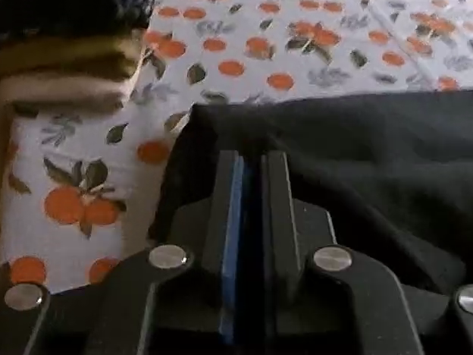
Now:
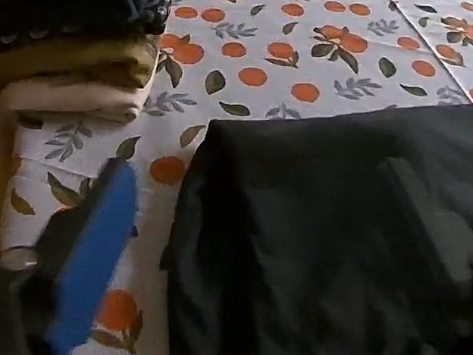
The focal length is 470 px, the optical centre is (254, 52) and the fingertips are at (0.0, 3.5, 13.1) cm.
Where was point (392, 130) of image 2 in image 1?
[361, 112]
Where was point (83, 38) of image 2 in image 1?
[74, 34]
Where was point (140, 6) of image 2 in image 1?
[126, 4]
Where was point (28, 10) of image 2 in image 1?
[21, 9]
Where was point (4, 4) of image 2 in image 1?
out of view
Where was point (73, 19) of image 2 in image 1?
[64, 16]
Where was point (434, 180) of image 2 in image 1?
[399, 158]
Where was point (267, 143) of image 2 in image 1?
[246, 121]
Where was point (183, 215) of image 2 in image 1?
[168, 191]
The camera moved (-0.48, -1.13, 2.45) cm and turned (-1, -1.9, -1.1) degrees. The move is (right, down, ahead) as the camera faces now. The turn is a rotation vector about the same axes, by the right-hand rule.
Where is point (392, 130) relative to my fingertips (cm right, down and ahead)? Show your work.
Match in image 1: (361, 112)
Lens distortion: small
Corrected for the turn = (361, 112) rotated by (1, 1.9, 1.1) degrees = (376, 106)
Disparity in y = 106 − 130 = -24 px
Pixels from centre = 106 − 52 = 54 px
Depth = (focal length × move down − pixels from centre × move ahead) / disparity = (470 × (-1.13) − 54 × 2.45) / (-24) = (-531.1 − 132.3) / (-24) = -663.4 / (-24) = 27.6 cm
Right of the camera ≈ 8.5 cm
Down from the camera ≈ 4.8 cm
Offset = (right, down, depth) − fingertips = (8.5, 4.8, 27.6) − (0.0, 3.5, 13.1) = (8.5, 1.3, 14.5) cm
Between the fingers? no
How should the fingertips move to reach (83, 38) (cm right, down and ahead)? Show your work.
Match in image 1: (74, 34)
Lens distortion: too large to triangulate
Depth by eye ≈ 27.9 cm
Right of the camera ≈ -10.6 cm
Down from the camera ≈ -0.9 cm
Offset = (right, down, depth) − fingertips = (-10.6, -0.9, 27.9) − (0.0, 3.5, 13.1) = (-10.6, -4.4, 14.8) cm
Between the fingers? no
